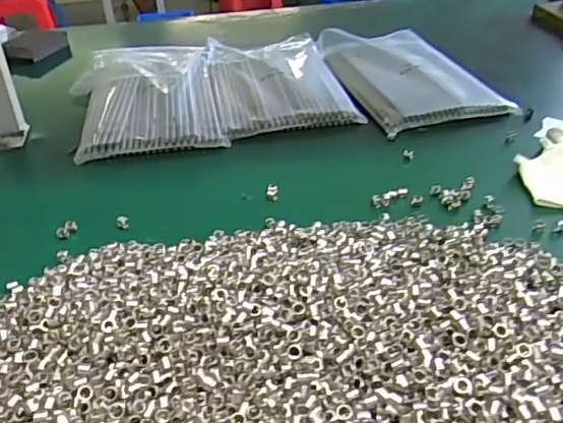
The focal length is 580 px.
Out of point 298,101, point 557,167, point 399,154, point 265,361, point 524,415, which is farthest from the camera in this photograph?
point 298,101

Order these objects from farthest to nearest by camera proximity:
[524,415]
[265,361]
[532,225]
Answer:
1. [532,225]
2. [265,361]
3. [524,415]

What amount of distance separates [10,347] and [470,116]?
0.60 metres

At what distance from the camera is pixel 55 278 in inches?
19.64

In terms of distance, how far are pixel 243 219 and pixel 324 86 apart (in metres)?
0.30

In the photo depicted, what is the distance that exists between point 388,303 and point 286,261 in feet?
0.30

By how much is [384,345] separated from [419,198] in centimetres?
23.1

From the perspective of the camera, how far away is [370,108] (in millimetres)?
776

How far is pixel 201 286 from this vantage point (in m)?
0.46

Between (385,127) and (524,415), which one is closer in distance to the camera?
(524,415)

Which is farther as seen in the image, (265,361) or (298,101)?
(298,101)

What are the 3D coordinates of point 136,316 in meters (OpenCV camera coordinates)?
(-0.111, 0.081, 0.442)

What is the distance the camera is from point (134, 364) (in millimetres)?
416

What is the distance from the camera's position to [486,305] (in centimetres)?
43.9

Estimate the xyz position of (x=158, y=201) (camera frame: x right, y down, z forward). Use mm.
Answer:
(-136, -11, 633)

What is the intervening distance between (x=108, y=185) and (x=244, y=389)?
1.188ft

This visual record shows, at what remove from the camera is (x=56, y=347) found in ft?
1.41

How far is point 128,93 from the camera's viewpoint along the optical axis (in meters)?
0.83

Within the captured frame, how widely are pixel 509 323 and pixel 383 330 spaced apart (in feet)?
0.30

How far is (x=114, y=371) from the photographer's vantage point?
0.41 metres

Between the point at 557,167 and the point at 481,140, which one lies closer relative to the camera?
the point at 557,167

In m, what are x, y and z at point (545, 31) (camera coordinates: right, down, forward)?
(0.500, -0.342, 1.091)

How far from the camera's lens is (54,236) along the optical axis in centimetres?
57.6
